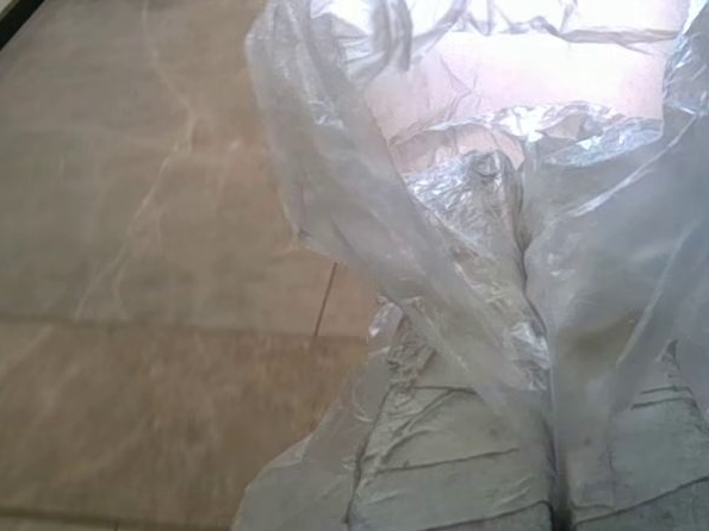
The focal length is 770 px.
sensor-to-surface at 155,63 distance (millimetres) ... 1427
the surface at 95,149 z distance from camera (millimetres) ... 1282
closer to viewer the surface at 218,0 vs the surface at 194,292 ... surface at 194,292
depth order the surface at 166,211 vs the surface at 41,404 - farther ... surface at 166,211
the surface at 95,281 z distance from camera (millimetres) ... 1086
